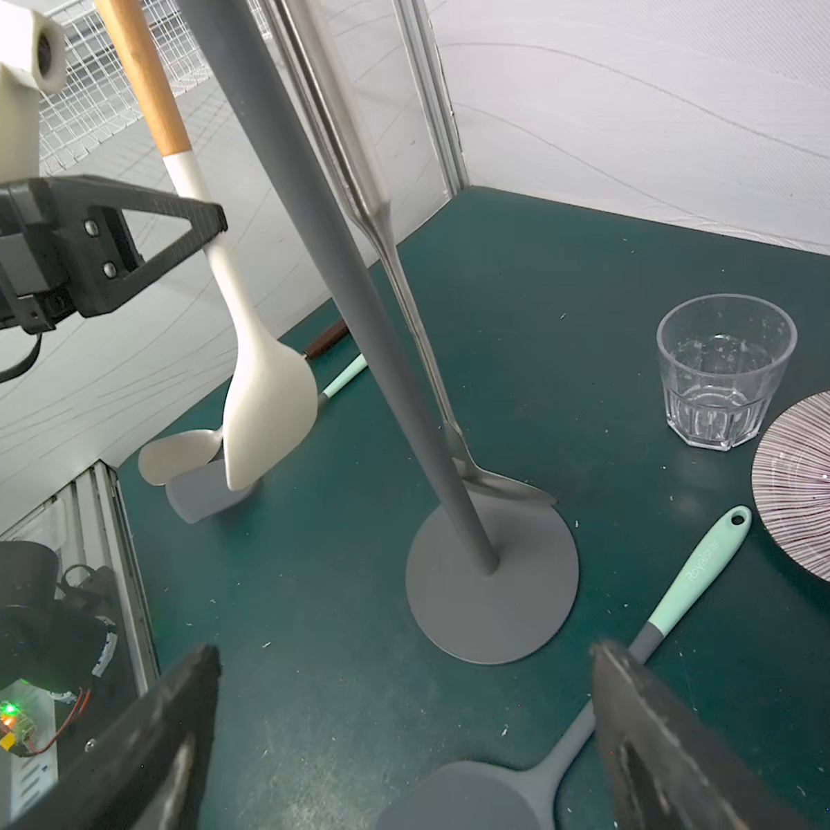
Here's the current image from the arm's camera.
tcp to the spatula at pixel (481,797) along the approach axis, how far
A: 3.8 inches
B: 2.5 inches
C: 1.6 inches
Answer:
A: 3.8 inches
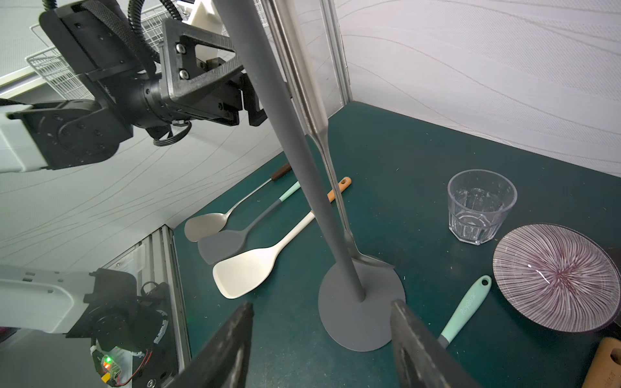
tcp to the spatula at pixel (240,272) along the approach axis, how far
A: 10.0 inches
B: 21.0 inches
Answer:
A: 10.0 inches
